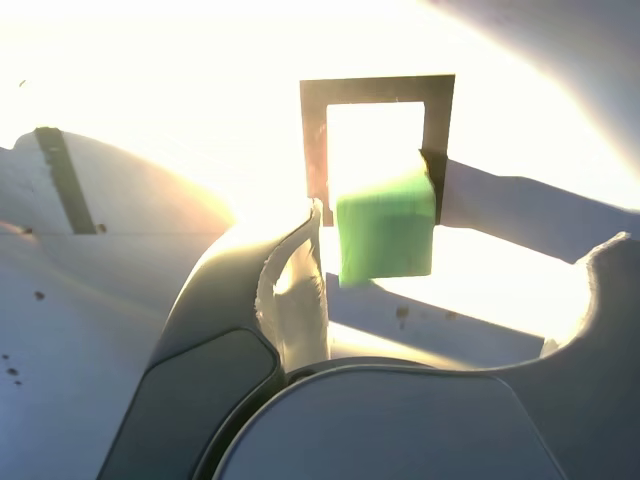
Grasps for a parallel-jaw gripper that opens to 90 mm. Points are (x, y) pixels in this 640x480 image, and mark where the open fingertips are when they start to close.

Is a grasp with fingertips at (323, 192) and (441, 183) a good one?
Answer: Yes

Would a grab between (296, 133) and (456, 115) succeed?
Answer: No

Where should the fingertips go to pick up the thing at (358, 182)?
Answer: [[319, 218], [448, 213]]

